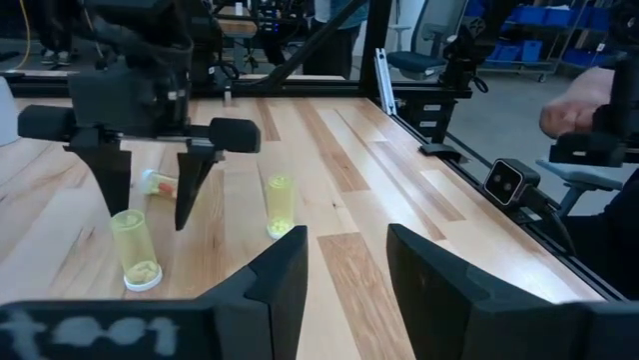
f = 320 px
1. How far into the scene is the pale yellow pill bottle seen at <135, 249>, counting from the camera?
23.6 cm
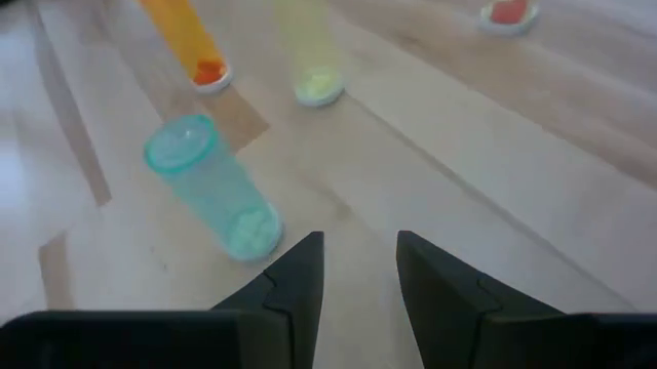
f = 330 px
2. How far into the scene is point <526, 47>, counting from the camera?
17.2 cm
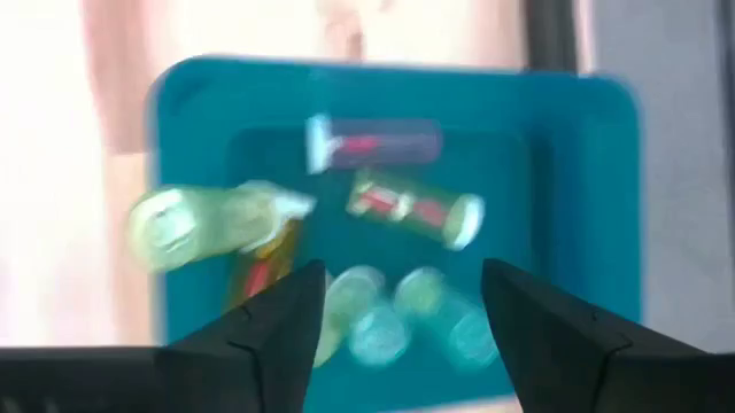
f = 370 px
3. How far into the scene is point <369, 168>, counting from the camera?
19.0 cm
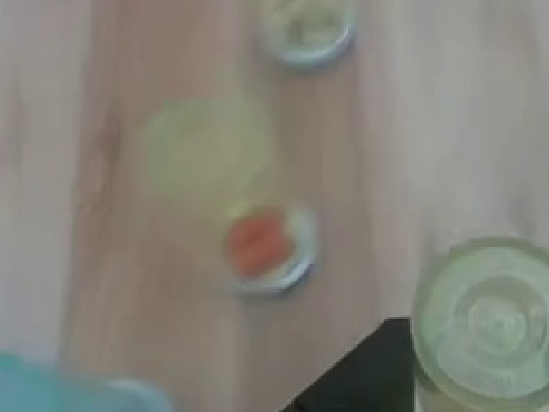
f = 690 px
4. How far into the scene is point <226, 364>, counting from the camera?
17.4 cm
